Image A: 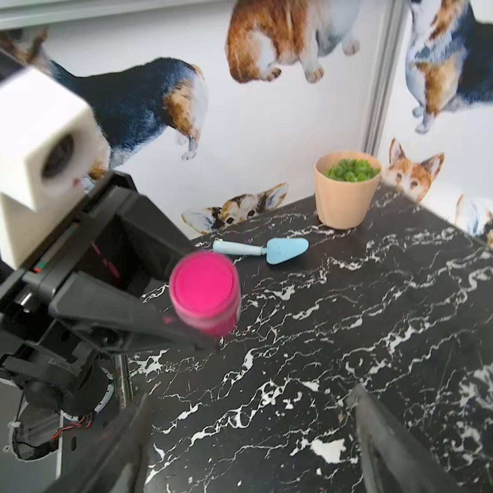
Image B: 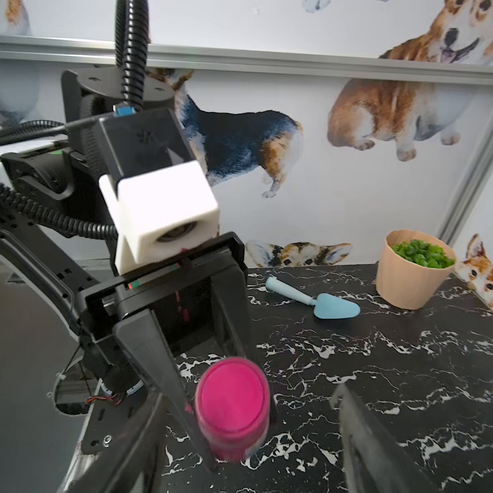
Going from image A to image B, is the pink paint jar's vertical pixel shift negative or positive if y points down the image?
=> positive
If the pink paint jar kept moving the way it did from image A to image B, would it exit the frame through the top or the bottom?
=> the bottom
